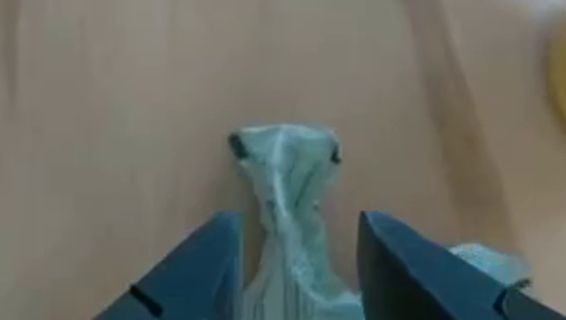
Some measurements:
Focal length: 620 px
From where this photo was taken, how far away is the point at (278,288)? around 0.137m
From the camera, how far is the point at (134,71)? around 0.149m
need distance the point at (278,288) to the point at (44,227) around 0.053m
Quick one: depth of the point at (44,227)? around 0.136m
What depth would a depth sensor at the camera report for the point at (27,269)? around 0.134m
